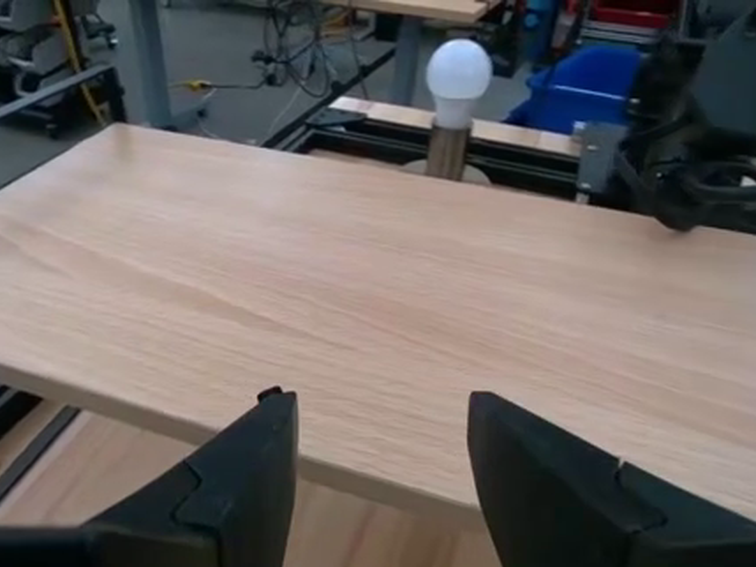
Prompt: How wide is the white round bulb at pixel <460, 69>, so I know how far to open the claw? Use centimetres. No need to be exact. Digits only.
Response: 6

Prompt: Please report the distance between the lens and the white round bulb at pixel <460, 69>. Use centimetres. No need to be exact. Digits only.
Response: 52

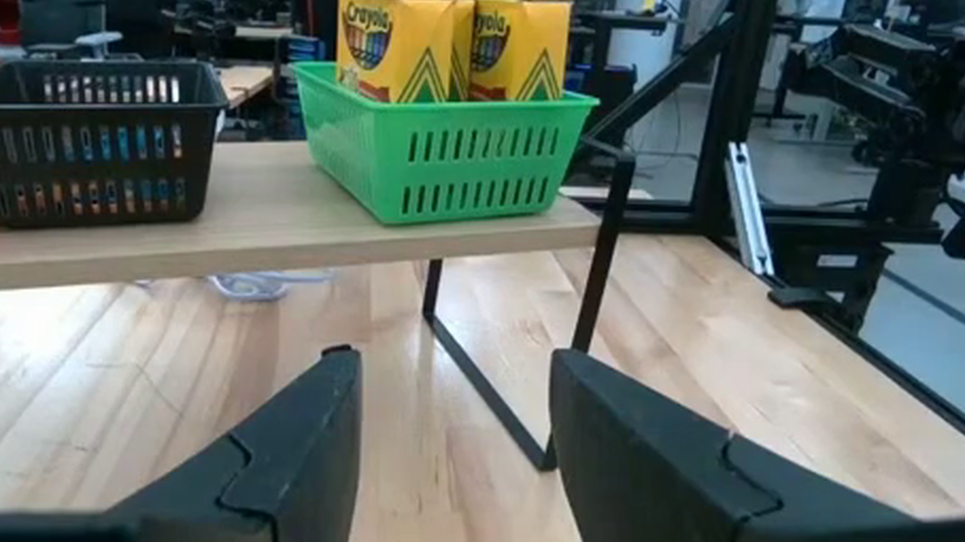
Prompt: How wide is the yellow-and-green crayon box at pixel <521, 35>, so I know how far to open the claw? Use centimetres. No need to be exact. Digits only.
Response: 4

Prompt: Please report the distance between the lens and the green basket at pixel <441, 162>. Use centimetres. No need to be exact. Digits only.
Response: 30

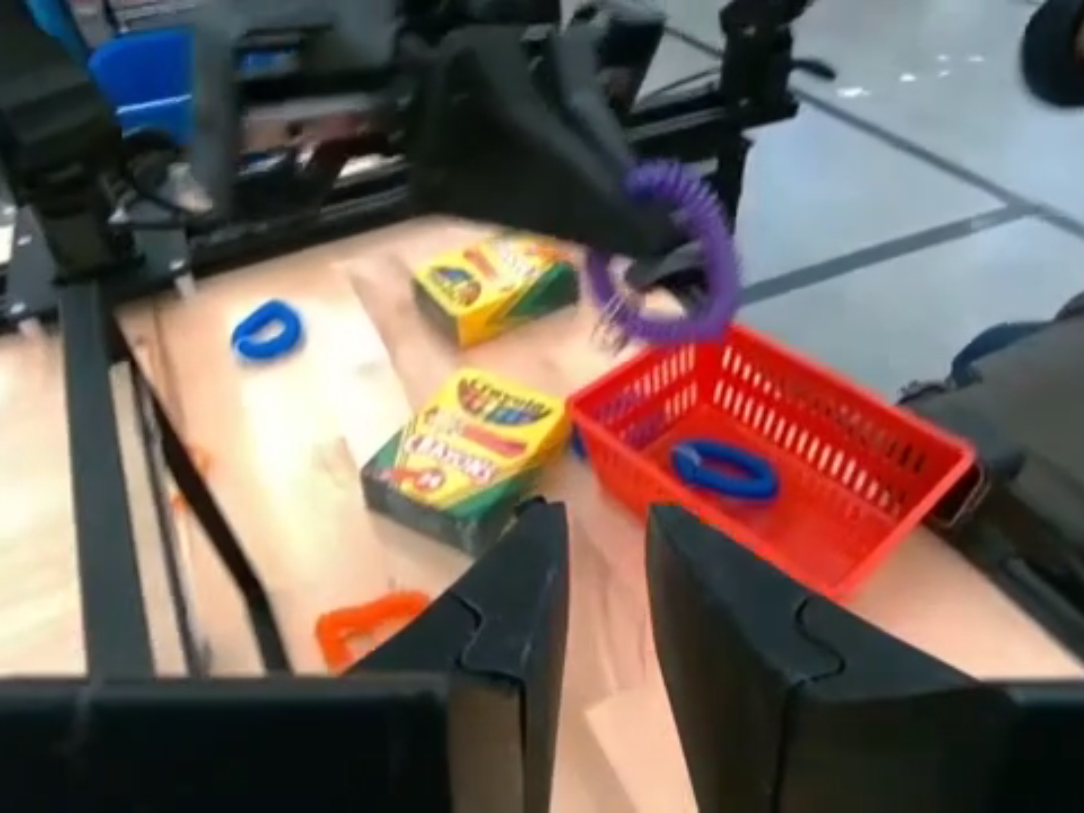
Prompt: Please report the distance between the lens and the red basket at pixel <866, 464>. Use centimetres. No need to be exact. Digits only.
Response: 36

